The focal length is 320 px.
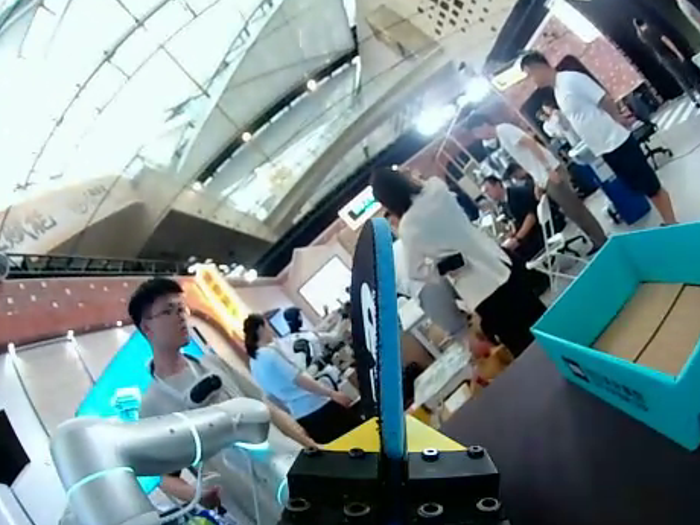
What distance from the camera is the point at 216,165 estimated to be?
5.492 meters

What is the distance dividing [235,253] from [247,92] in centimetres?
392.1

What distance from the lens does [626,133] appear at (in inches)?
51.93

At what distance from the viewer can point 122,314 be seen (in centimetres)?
305.6

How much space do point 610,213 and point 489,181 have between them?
4.613 ft

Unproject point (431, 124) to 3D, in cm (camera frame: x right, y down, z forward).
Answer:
(175.1, -322.2, 670.9)

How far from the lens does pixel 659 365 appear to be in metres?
0.301

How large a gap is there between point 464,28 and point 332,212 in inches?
212.04

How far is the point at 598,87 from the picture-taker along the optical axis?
1.302 metres

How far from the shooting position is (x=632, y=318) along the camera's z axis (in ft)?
1.452

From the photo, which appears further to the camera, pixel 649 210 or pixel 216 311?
pixel 216 311

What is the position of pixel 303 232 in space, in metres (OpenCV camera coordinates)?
(-1.197, -0.790, 8.178)

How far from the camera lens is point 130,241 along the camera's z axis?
4729 mm

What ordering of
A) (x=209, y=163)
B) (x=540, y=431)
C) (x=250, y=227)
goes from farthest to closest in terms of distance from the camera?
(x=250, y=227) → (x=209, y=163) → (x=540, y=431)

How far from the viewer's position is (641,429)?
255 mm

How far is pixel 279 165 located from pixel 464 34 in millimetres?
4741

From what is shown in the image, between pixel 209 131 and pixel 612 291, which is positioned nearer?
pixel 612 291

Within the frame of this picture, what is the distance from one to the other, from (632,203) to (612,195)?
227 millimetres

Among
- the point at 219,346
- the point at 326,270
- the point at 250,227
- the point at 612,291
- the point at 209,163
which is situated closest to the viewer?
the point at 612,291

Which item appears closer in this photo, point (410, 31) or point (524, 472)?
point (524, 472)

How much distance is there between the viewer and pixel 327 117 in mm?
6321

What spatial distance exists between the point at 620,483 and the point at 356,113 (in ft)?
23.635

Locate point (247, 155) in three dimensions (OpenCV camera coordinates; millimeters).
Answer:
(-2046, -2106, 5848)
